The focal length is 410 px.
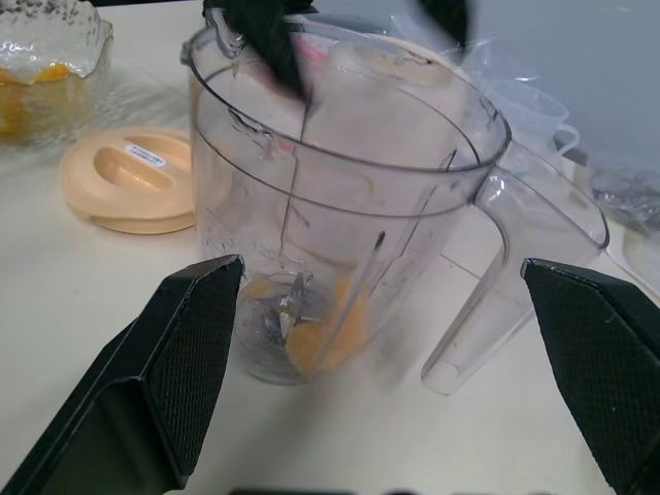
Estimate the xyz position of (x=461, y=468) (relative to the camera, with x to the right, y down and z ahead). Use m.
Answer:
(0.079, 0.129, 0.236)

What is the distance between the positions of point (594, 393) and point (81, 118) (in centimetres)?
43.0

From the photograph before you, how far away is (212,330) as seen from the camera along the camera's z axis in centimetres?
7.9

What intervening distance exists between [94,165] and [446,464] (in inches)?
12.91

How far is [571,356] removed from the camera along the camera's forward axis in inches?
3.19

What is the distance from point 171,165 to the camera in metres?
0.339

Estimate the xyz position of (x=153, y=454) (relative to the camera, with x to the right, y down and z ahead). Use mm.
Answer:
(-27, 32, 62)

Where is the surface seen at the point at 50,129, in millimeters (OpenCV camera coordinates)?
(-243, -104, 353)

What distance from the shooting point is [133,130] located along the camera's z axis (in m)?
0.356

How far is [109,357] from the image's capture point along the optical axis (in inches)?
2.38

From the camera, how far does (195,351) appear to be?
0.232 feet

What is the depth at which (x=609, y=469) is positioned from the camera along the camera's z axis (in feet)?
0.226

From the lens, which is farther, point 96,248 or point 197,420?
point 96,248

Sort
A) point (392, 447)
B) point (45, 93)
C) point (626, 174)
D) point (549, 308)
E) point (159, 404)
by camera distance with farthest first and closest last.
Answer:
point (626, 174) > point (45, 93) > point (392, 447) > point (549, 308) > point (159, 404)

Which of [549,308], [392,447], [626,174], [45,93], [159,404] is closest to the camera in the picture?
[159,404]

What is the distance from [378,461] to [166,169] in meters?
0.265

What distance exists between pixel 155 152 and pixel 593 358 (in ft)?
1.171

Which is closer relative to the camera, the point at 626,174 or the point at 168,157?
the point at 168,157

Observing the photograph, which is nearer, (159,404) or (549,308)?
(159,404)

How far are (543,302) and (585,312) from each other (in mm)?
17

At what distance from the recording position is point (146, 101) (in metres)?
0.434

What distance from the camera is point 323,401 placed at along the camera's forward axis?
0.245m

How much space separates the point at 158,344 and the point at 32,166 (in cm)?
35.1
